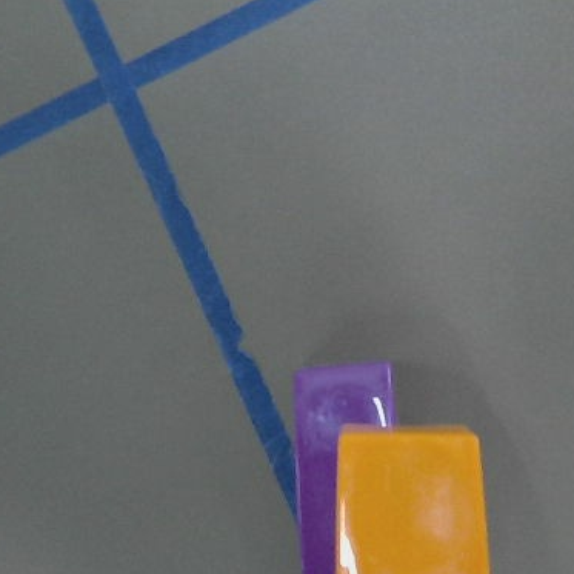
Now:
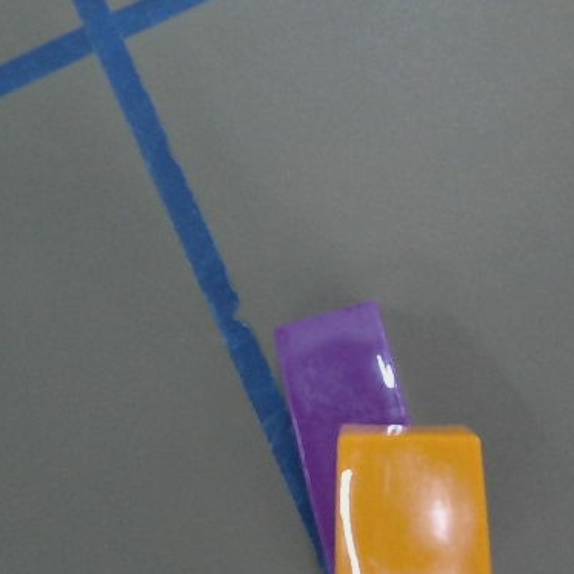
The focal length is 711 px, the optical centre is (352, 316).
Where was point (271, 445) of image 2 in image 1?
[272, 465]
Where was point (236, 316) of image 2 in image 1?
[240, 347]
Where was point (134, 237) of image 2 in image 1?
[147, 274]
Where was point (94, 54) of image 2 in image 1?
[108, 104]
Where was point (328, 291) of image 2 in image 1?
[324, 325]
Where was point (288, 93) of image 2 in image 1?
[287, 139]
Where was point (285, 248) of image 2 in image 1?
[284, 285]
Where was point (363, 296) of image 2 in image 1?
[356, 330]
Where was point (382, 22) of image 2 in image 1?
[375, 71]
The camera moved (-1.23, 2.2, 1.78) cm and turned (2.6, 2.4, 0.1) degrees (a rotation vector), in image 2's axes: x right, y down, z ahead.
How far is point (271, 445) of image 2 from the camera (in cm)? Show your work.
Match in image 1: (272, 465)
Lens distortion: small
Corrected for the turn = (272, 465) rotated by (-2.6, -2.4, -0.1) degrees = (241, 500)
Disparity in y = 500 − 445 = 55 px
Pixels from centre = 500 − 316 = 184 px
Depth = (focal length × move down − pixels from centre × move ahead) ÷ disparity = (711 × 2.2 − 184 × 1.78) ÷ 55 = (1564.2 − 327.52) ÷ 55 = 1236.68 ÷ 55 = 22.5 cm
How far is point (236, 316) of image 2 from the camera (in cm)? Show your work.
Match in image 1: (240, 347)
Lens distortion: small
Corrected for the turn = (240, 347) rotated by (-2.6, -2.4, -0.1) degrees = (209, 380)
Disparity in y = 380 − 316 = 64 px
Pixels from centre = 380 − 316 = 64 px
Depth = (focal length × move down − pixels from centre × move ahead) ÷ disparity = (711 × 2.2 − 64 × 1.78) ÷ 64 = (1564.2 − 113.92) ÷ 64 = 1450.28 ÷ 64 = 22.7 cm
